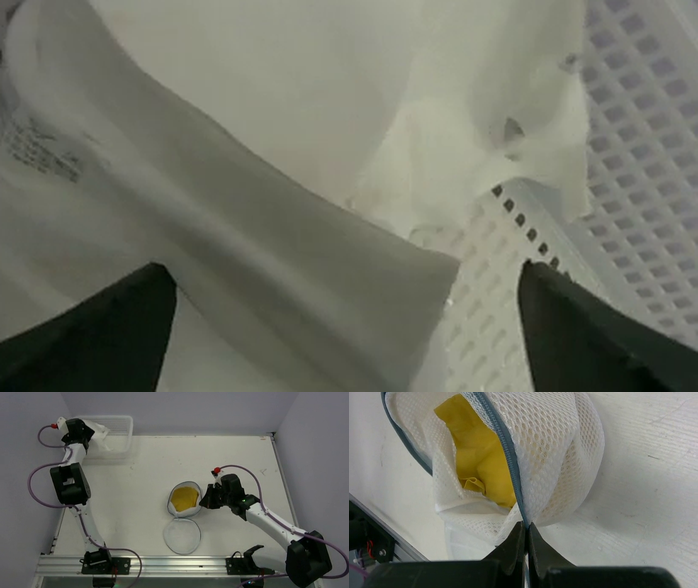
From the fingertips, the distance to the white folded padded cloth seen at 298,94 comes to 4.4 cm.
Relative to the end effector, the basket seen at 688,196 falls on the right.
